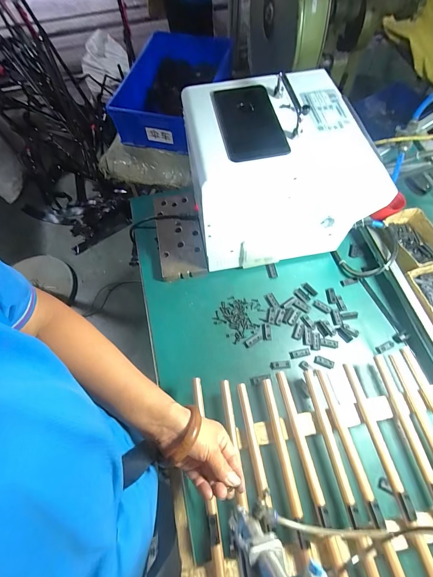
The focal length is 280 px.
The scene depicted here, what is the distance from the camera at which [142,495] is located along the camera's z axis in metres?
0.339

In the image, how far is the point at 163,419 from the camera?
1.174 ft

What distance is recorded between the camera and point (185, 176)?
1.097 meters

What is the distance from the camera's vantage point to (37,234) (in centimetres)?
182.9

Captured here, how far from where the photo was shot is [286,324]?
0.595 m

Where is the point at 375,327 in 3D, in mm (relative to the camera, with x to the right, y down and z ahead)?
(332, 81, 588)

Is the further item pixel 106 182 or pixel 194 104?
pixel 106 182

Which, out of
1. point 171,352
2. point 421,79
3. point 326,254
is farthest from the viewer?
point 421,79

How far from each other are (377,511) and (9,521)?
0.471 m

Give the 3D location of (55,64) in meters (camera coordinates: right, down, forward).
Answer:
(-0.989, -1.380, 1.738)

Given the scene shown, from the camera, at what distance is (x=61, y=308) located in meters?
0.368

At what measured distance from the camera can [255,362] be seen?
563 mm

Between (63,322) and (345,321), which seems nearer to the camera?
(63,322)

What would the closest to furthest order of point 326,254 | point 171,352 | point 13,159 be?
point 171,352 → point 326,254 → point 13,159

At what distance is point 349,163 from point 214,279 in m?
0.338

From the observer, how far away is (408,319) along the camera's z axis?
576mm

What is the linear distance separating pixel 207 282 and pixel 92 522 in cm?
46.2

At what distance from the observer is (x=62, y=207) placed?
1870mm

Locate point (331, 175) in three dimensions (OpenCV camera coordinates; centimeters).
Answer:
(19.5, -19.1, 47.9)

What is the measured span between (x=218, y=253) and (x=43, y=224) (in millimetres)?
1783

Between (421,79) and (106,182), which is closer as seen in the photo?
(421,79)

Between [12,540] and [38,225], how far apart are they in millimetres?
2090

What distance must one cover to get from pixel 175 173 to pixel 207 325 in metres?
0.737
